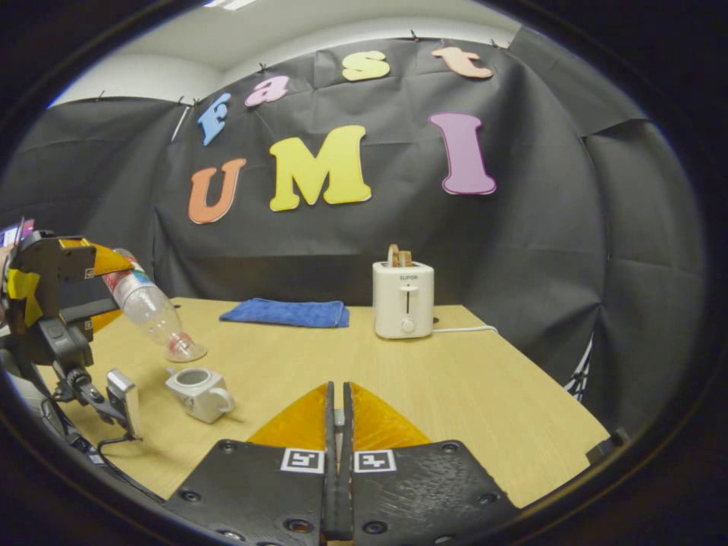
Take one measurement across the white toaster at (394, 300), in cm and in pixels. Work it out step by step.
Actual span ≈ 12.5 cm
Opposite edges: (372, 300), (433, 300)
Span in pixels = 433 - 372 = 61 px
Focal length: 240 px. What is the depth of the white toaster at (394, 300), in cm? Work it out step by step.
Depth = focal length * actual span / span in pixels = 240 * 12.5 / 61 = 49.2 cm
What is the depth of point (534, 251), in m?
0.522
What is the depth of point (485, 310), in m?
0.624
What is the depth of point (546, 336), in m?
0.526
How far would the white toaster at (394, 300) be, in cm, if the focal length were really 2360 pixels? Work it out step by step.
Depth = focal length * actual span / span in pixels = 2360 * 12.5 / 61 = 483.6 cm
